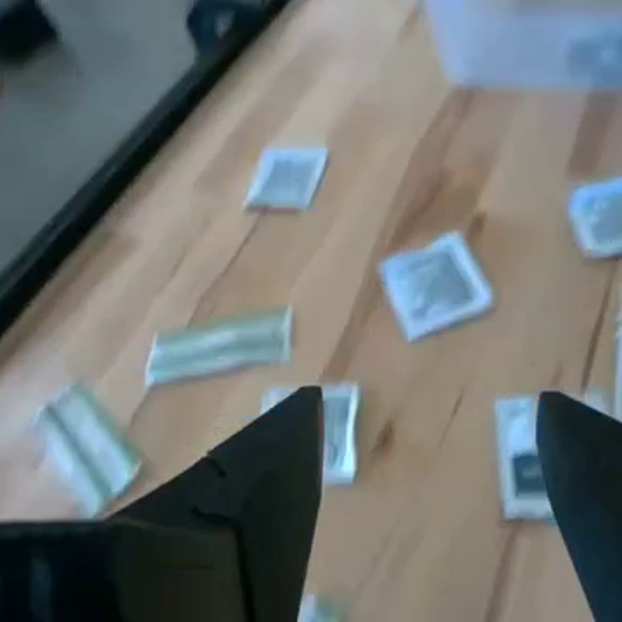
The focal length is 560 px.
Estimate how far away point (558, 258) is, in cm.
31.2
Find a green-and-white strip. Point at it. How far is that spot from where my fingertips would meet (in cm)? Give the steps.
Where the fingertips would meet: pixel (436, 413), depth ≈ 11.0 cm
Green-and-white strip: pixel (94, 456), depth ≈ 30.0 cm
Ahead = object depth − fingertip depth = 30.0 − 11.0 = 19.0 cm
Right of the fingertips ≈ -16.7 cm
Down from the fingertips ≈ 5.7 cm
Total distance = √(ahead² + right² + down²) = √(19.0² + (-16.7)² + 5.7²) = 25.9 cm
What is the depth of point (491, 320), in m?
0.298
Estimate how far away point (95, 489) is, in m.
0.288
